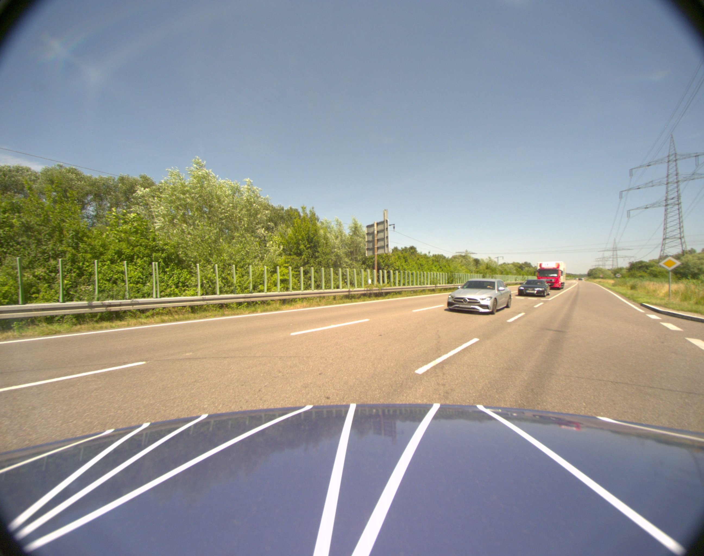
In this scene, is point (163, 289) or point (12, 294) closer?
point (12, 294)

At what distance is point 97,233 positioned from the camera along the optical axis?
383 inches

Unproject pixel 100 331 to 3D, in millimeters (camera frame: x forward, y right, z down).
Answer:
(6946, -7112, 1412)

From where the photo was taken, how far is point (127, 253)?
9.39 metres

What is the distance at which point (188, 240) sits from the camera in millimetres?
11028

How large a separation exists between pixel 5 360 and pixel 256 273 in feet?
27.8

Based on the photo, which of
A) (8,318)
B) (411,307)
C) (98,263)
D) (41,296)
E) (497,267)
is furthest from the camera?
(497,267)

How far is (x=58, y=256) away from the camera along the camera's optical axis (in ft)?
27.7

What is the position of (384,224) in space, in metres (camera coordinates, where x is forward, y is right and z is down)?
(18.75, 2.36, -4.23)

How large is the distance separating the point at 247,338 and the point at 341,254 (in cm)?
1250

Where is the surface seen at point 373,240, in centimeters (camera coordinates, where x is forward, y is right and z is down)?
(1974, 163, -323)

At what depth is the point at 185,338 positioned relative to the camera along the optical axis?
6.41 metres

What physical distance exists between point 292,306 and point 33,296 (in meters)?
8.14

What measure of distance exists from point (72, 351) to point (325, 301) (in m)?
9.76

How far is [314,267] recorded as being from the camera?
1605 cm

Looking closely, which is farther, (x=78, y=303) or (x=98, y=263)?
(x=98, y=263)

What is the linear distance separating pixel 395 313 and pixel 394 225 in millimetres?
23813

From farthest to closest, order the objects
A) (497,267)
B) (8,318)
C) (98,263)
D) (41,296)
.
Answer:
(497,267), (98,263), (41,296), (8,318)

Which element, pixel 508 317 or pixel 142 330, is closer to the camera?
pixel 142 330

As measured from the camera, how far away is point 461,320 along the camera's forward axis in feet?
30.6

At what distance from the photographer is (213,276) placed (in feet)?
37.9

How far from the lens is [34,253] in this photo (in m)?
7.87

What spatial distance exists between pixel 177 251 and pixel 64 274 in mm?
3315
